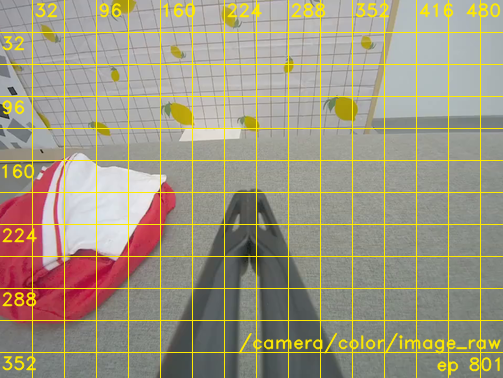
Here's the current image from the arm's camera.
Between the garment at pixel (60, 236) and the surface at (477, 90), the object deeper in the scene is the surface at (477, 90).
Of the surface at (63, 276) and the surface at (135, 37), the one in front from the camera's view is the surface at (63, 276).
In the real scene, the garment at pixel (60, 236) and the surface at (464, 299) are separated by 358 mm, point to point.
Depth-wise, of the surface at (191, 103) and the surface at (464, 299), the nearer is the surface at (464, 299).
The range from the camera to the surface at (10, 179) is 1041 mm.
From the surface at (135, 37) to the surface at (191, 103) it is 272 mm.
